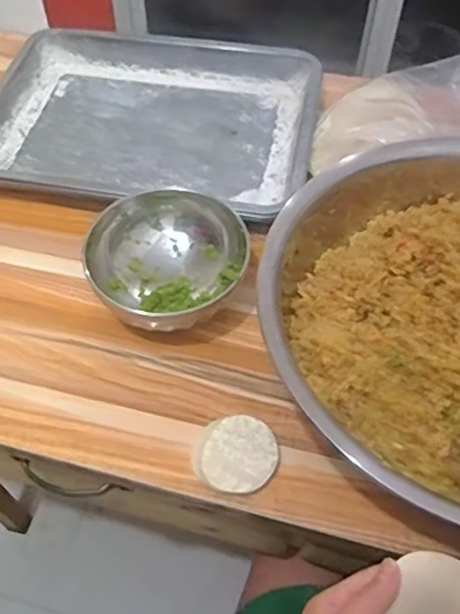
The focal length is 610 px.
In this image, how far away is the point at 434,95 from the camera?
758 mm

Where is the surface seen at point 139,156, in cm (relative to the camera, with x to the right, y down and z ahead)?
(-11.0, -18.1, 72.6)

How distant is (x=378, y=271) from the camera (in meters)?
0.549

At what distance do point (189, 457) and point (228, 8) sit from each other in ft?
3.068

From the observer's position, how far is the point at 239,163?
0.723 meters

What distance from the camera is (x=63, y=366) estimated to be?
565 millimetres

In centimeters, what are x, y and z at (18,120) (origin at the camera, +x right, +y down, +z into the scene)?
(-26.9, -23.6, 75.4)

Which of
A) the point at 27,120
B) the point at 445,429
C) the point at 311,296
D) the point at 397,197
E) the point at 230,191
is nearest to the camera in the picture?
the point at 445,429

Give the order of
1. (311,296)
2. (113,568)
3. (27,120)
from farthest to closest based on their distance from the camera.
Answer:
(113,568), (27,120), (311,296)

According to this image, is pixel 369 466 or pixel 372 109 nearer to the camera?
pixel 369 466

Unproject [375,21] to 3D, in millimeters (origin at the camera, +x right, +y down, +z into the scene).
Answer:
(240, -474, 1024)

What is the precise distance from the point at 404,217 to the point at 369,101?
0.178 metres

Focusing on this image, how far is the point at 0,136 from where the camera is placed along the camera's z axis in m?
0.726

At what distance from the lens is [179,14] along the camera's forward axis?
1156mm

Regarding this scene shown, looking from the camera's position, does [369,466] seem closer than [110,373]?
Yes

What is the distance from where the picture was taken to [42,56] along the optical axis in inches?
32.11

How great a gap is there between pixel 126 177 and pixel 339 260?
280 mm

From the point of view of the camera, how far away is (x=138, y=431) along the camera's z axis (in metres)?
0.527

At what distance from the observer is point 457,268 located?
545 millimetres

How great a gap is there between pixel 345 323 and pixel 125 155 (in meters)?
0.361

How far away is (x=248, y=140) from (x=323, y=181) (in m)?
0.232

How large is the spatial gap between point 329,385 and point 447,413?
10.0 centimetres

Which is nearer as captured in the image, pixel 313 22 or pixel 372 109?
pixel 372 109
